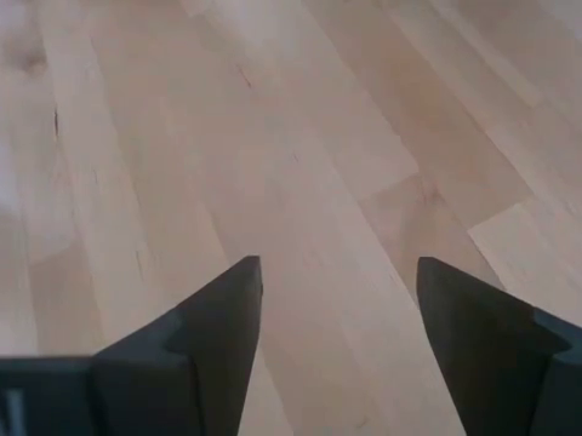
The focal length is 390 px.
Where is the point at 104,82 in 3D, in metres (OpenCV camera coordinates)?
(-0.160, -0.116, 0.342)

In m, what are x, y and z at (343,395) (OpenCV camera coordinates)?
(0.028, 0.094, 0.207)

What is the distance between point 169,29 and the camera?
349 mm

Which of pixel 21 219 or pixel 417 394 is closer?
pixel 417 394

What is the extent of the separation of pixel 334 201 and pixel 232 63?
5.93 inches

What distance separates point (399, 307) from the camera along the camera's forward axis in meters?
0.217

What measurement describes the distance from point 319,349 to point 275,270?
53 millimetres

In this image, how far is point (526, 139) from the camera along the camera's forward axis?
23.7 cm

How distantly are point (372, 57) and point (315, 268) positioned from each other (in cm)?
16.3

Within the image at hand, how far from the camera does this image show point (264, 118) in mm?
289

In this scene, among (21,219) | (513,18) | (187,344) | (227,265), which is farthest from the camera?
(21,219)

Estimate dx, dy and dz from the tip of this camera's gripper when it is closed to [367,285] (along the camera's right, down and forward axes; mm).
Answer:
(31, 20, 117)

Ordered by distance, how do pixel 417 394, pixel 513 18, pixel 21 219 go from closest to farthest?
pixel 417 394
pixel 513 18
pixel 21 219

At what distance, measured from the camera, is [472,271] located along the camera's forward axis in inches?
8.48

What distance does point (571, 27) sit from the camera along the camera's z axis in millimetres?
259

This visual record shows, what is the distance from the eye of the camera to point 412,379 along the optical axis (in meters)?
0.202

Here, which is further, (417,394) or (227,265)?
(227,265)

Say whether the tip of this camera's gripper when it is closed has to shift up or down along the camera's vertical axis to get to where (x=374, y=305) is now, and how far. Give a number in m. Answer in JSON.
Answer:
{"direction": "down", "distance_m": 0.031}

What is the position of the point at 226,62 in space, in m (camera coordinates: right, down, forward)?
(-0.052, -0.126, 0.319)

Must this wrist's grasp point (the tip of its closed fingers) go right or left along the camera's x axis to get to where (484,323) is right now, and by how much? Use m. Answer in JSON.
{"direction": "right", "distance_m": 0.023}

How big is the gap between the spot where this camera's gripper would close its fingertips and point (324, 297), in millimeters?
124

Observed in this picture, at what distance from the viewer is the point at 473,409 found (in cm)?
7.9

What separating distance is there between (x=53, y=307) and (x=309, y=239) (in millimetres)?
179

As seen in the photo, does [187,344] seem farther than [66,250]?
No

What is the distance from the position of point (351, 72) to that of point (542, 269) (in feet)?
0.595

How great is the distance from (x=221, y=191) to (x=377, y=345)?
142 mm

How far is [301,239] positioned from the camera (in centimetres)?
24.6
